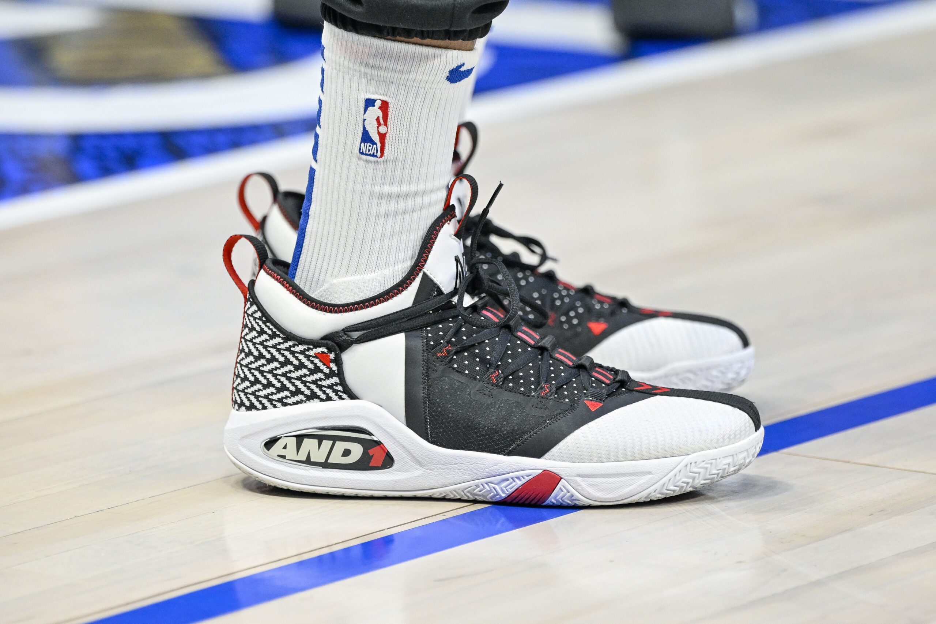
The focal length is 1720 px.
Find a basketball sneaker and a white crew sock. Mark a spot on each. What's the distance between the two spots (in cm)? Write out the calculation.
Basketball sneaker: at (456, 397), depth ≈ 103.5 cm
White crew sock: at (372, 172), depth ≈ 102.2 cm
Gap across the image ≈ 14.4 cm
Depth gap = 103.5 − 102.2 = 1.3 cm
Straight-line distance = √(gap across the image² + depth gap²) = √(14.4² + 1.3²) = 14.5 cm
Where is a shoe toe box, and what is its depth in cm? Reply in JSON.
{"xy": [661, 430], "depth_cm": 102.4}
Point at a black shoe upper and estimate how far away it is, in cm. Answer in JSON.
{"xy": [566, 299], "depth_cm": 120.3}
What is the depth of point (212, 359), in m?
1.342
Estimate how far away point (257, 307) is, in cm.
104.2
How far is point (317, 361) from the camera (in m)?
1.035
